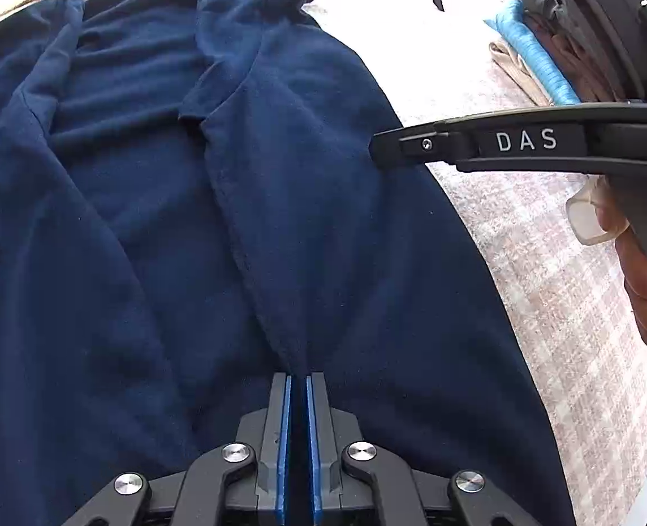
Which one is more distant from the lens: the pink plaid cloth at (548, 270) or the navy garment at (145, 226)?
the pink plaid cloth
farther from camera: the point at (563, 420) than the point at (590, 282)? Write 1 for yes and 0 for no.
0
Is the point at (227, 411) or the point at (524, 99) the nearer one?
the point at (227, 411)
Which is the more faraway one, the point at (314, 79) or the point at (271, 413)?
the point at (314, 79)
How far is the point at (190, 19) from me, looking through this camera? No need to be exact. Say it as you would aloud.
twenty centimetres
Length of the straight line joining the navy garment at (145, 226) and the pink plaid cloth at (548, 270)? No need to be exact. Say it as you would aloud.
twenty-five centimetres
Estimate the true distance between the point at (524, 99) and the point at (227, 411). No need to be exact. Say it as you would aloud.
thirty-nine centimetres
